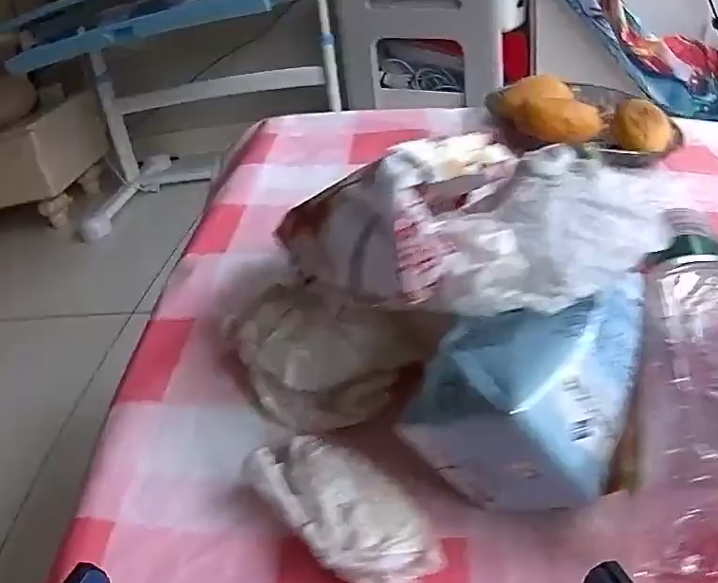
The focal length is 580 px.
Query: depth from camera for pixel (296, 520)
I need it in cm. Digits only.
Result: 15.5
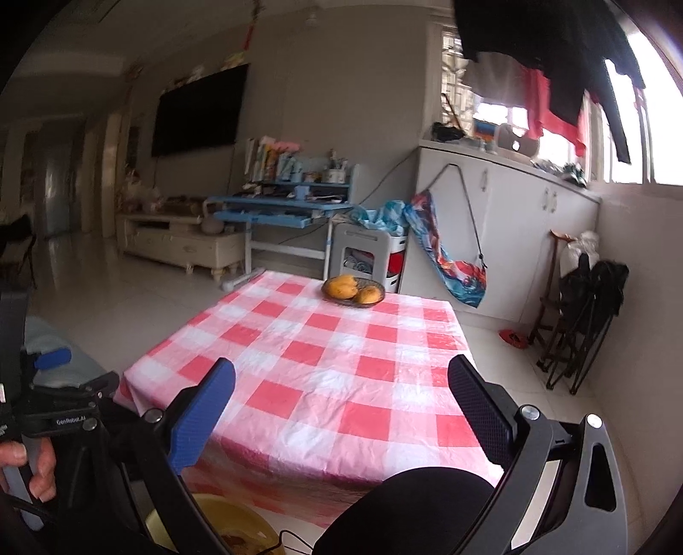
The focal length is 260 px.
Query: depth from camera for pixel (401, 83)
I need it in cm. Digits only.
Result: 129.5
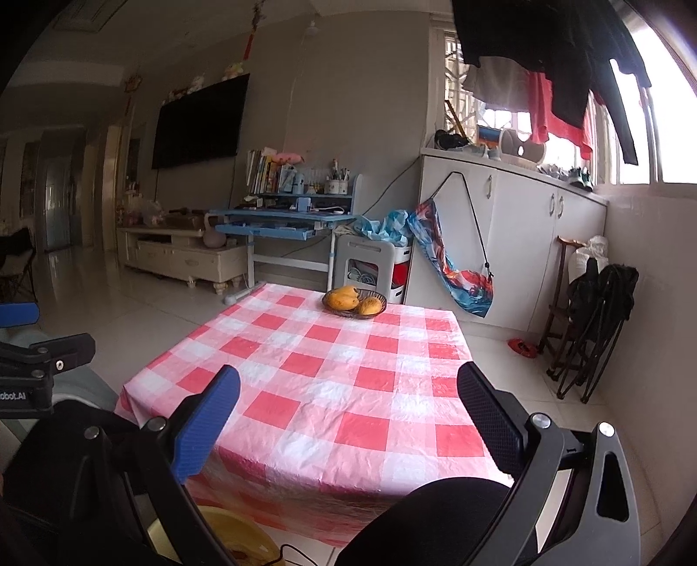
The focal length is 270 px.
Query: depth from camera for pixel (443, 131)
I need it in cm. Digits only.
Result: 146.3
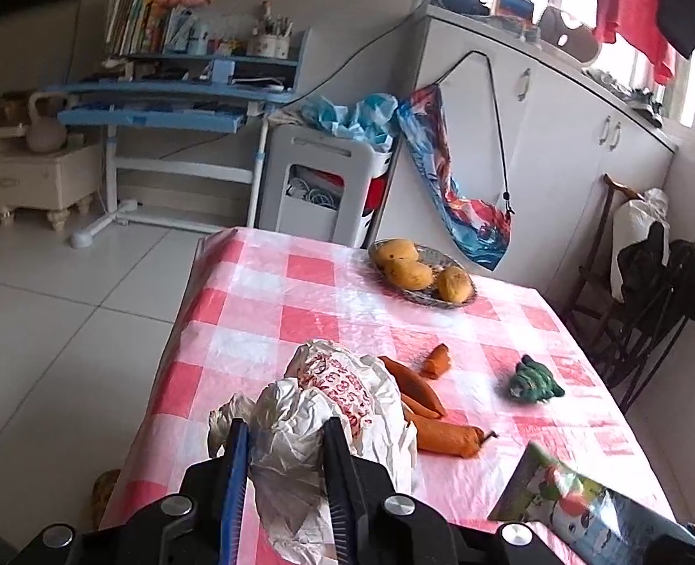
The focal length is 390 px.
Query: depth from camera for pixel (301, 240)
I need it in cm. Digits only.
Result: 52.4
